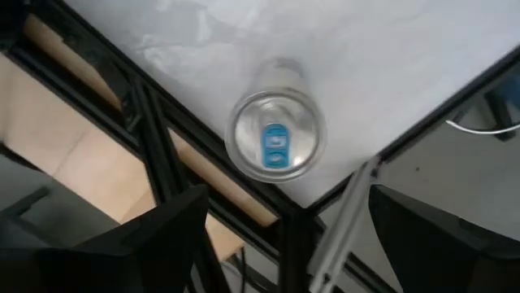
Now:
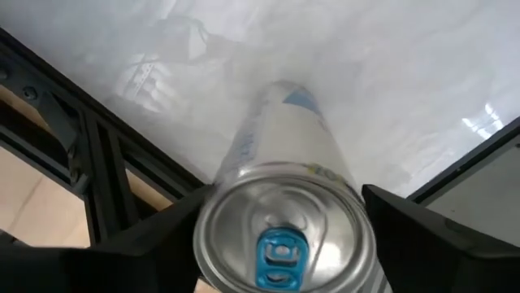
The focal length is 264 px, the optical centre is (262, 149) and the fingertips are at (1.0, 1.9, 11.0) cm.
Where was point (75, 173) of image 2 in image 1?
[129, 115]
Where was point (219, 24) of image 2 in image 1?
[226, 14]
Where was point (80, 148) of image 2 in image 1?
[132, 98]
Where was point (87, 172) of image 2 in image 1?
[140, 114]
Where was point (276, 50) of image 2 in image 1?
[273, 37]
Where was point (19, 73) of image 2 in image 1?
[85, 41]
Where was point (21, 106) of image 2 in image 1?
[77, 68]
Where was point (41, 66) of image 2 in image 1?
[100, 38]
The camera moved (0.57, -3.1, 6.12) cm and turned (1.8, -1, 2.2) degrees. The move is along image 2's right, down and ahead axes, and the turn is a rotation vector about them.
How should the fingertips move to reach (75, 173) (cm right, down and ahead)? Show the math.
Match in image 1: (129, 115)
Lens distortion: small
Without the rotation = (129, 115) rotated by (-1.8, 1, -2.2) degrees = (134, 129)
Shift in x = 134 − 75 = 59 px
Pixels from centre = 134 − 262 = -128 px
Depth = (focal length × move right − pixels from centre × move ahead) / shift = (264 × 0.57 − (-128) × 6.12) / 59 = (150.48 − (-783.36)) / 59 = 933.84 / 59 = 15.8 cm
Right of the camera ≈ -11.4 cm
Down from the camera ≈ 1.5 cm
From the fingertips = (right, down, depth) − fingertips = (-11.4, 1.5, 15.8) − (1.0, 1.9, 11.0) = (-12.4, -0.4, 4.8) cm
Is that point where the fingertips would close? no
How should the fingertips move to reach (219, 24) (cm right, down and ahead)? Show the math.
Match in image 1: (226, 14)
Lens distortion: small
Without the rotation = (226, 14) rotated by (-1.8, 1, -2.2) degrees = (226, 26)
Shift in x = 226 − 219 = 7 px, too small to triangulate
Depth ≈ 17.7 cm
Right of the camera = (x − centre x) × depth / focal length = (219 − 262) × 17.7 / 264 = -2.9 cm
Down from the camera = (y − centre y) × depth / focal length = (24 − 149) × 17.7 / 264 = -8.4 cm
From the fingertips = (right, down, depth) − fingertips = (-2.9, -8.4, 17.7) − (1.0, 1.9, 11.0) = (-3.9, -10.3, 6.7) cm
Is that point where the fingertips would close? no
